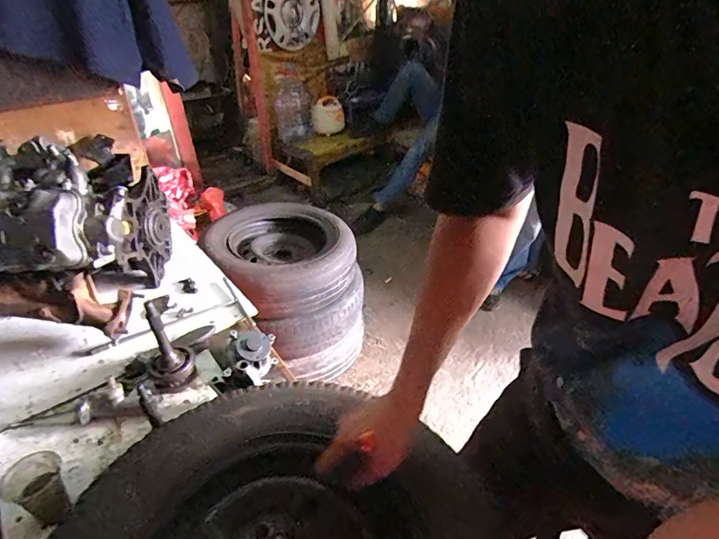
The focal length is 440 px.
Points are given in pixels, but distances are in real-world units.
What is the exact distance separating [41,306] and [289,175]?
2093 mm

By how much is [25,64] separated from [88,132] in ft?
0.61

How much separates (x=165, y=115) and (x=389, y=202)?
1421 millimetres

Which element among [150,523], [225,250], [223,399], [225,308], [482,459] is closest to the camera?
[150,523]

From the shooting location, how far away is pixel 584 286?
0.28 metres

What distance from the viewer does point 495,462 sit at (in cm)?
55.6

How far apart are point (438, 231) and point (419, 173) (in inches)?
84.07

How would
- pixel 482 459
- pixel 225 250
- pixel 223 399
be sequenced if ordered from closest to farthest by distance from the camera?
pixel 482 459, pixel 223 399, pixel 225 250

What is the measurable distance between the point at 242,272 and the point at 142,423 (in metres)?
0.60

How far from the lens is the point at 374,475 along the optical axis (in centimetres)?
48.6

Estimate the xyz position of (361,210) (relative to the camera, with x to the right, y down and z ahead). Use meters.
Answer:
(0.015, -0.380, 2.829)

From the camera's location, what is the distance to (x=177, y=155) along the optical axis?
8.365ft

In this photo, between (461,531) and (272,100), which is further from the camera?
(272,100)

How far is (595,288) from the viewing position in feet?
0.88

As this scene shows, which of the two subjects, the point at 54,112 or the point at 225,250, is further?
the point at 225,250

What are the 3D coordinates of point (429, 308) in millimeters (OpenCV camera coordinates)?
(83, 47, 521)

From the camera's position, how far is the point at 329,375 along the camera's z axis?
5.094 ft

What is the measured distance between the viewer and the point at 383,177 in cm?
291.5

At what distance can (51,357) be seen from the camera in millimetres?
881

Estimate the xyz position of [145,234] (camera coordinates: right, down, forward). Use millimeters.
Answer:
(-483, -80, 990)

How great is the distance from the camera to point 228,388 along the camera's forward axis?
73.5cm

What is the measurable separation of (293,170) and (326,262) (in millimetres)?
1393

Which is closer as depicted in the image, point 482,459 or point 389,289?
point 482,459
